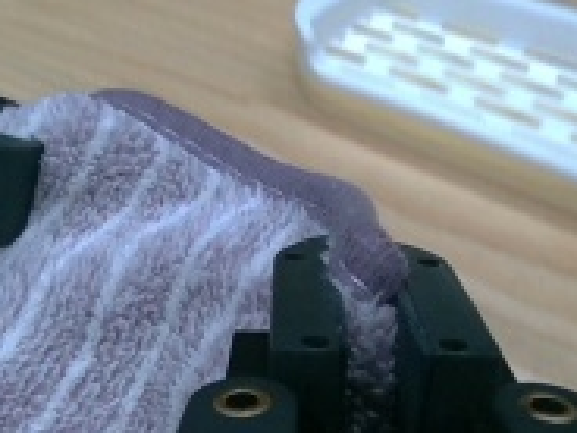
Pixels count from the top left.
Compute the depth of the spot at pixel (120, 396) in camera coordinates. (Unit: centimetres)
10.8 cm.

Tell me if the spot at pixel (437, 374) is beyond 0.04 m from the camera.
Yes.

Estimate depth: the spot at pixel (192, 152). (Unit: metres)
0.130 m.

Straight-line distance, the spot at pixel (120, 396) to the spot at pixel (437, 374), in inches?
2.2 in.

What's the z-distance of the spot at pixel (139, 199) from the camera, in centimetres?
12.9 cm.

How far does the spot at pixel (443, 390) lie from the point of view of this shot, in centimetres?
7.5 cm.

